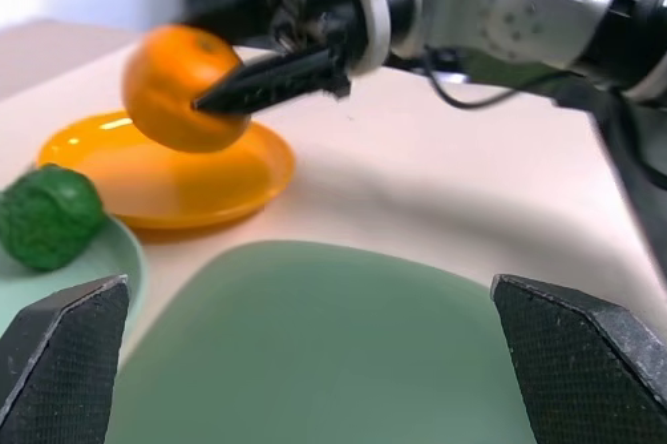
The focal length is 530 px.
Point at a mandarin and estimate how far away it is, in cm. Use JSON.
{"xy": [182, 87], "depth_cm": 27.7}
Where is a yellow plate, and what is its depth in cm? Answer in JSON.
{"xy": [239, 181], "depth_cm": 41.2}
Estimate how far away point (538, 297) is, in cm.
8.3
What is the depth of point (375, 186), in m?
0.425
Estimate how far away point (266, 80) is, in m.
0.276
